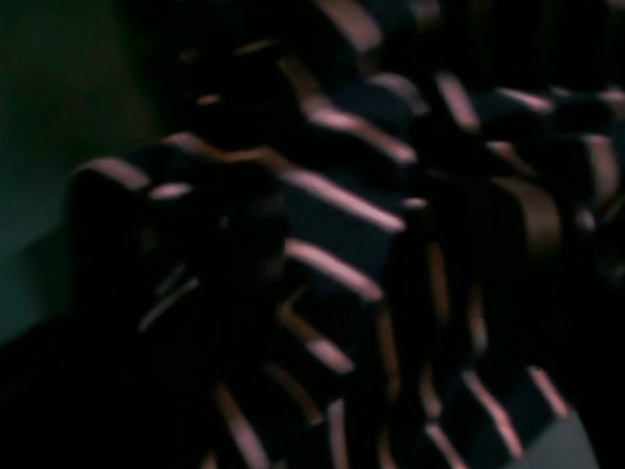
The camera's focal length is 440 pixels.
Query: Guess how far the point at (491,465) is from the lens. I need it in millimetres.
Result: 176 millimetres.
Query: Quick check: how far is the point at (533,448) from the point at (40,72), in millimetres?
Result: 281 millimetres.
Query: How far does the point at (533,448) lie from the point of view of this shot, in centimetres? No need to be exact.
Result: 18 centimetres.
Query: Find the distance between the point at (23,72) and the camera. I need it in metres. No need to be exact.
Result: 0.23 metres.
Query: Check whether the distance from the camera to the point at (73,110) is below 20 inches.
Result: Yes.
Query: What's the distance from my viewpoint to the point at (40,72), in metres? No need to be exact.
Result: 0.23 metres.
